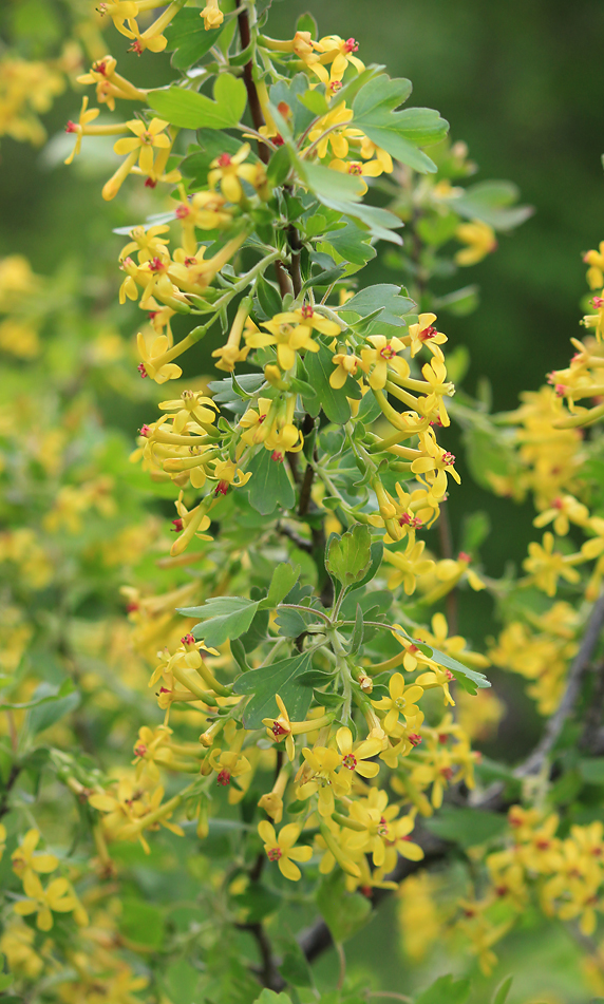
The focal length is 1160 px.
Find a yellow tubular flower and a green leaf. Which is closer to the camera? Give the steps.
Yellow tubular flower: at (44, 900), depth ≈ 33.1 cm
Green leaf: at (397, 122), depth ≈ 26.8 cm
Comparison: 26.8 < 33.1
Closer to the camera: green leaf
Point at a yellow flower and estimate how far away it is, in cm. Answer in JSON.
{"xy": [291, 334], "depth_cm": 25.5}
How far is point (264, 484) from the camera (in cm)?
28.0
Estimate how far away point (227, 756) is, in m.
0.276
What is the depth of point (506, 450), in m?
0.451
